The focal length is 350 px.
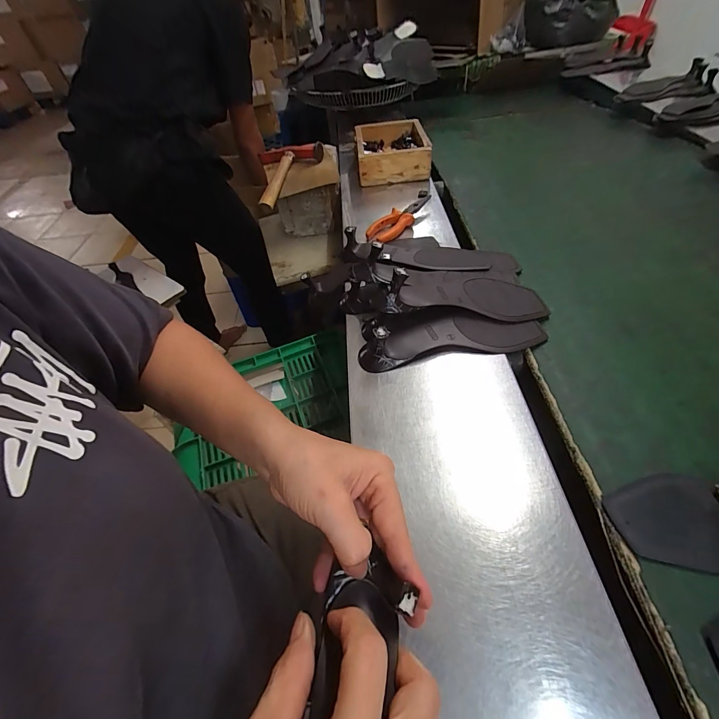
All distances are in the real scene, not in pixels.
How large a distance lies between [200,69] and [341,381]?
1107 millimetres

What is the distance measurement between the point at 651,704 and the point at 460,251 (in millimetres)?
529

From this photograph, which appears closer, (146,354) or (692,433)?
(146,354)

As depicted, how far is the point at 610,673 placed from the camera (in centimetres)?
24.7

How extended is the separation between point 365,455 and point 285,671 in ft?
0.40

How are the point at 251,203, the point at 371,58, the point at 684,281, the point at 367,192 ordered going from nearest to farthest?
the point at 684,281, the point at 367,192, the point at 371,58, the point at 251,203

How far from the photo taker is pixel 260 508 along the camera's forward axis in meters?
0.44

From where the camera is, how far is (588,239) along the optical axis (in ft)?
1.96

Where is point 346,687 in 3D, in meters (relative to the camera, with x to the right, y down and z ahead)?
(-0.006, 0.149, 0.160)

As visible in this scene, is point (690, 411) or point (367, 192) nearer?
point (690, 411)

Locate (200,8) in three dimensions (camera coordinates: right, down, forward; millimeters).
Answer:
(-432, -956, 954)

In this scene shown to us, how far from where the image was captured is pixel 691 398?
15.58 inches

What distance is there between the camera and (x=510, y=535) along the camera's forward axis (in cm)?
30.6

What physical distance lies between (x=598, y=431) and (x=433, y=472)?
19.4 cm

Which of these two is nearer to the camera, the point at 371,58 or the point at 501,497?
the point at 501,497

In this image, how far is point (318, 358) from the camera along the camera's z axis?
2.456 feet

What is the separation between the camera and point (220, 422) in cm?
27.6

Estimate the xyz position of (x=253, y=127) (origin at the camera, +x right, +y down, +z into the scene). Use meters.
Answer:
(-0.334, -0.736, 1.112)

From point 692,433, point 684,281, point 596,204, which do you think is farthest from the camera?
point 596,204

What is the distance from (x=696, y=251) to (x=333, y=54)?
3.725 ft

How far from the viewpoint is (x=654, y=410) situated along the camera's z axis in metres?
0.39

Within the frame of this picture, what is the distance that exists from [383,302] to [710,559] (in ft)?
1.28

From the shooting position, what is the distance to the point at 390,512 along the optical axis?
0.23m
